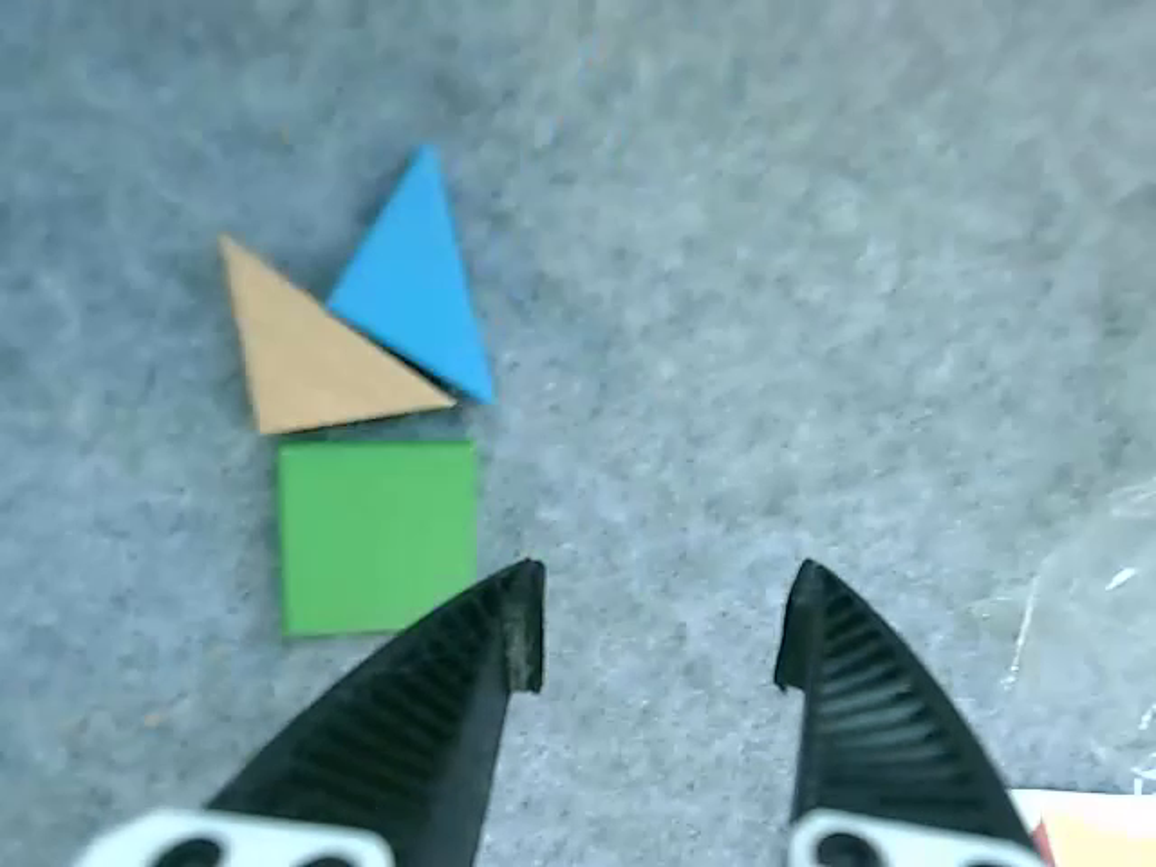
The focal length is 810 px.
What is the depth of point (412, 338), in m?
0.15
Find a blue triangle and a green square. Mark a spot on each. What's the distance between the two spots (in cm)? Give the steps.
Blue triangle: at (412, 280), depth: about 14.4 cm
Green square: at (378, 533), depth: about 15.0 cm
Difference across the image: about 4.6 cm
Depth difference = 15.0 - 14.4 = 0.6 cm
Straight-line distance = sqrt(difference across the image^2 + depth difference^2) = sqrt(4.6^2 + 0.6^2) = 4.6 cm
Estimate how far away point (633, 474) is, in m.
0.17
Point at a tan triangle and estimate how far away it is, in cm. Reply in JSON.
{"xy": [306, 363], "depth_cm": 14.3}
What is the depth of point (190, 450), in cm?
15.0
